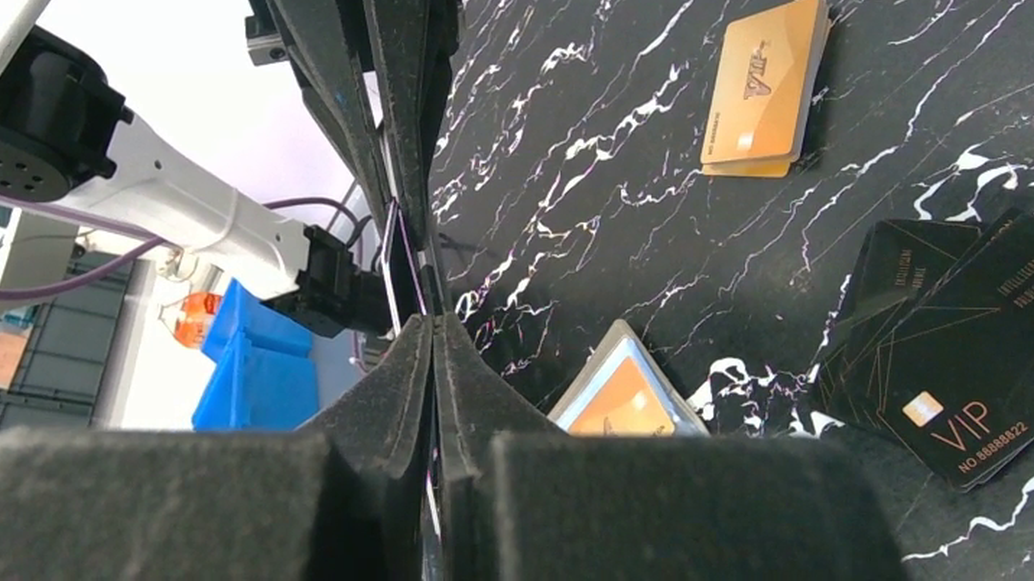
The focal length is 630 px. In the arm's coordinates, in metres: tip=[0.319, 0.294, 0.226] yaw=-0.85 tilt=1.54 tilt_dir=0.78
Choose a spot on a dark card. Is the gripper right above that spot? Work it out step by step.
Dark card: at (963, 353)
Spot straight below the gripper: (888, 456)
Gap right in the image ≈ 0.042 m
Gap up in the image ≈ 0.024 m
Image right, in the arm's axes = (cos(yaw), sin(yaw)) = (cos(-0.85), sin(-0.85)) = (0.660, -0.751)
Image up, in the arm's axes = (-sin(yaw), cos(yaw)) = (0.751, 0.660)
Move = gap right × image right + gap up × image up = 0.042 × (0.660, -0.751) + 0.024 × (0.751, 0.660) = (0.046, -0.016) m
New position = tip + move = (0.319, 0.294) + (0.046, -0.016) = (0.365, 0.278) m
Distance to move = √(0.046² + (-0.016)²) = 0.049 m
Lined up (within 0.02 m)? 0.049 ≥ 0.02, so no
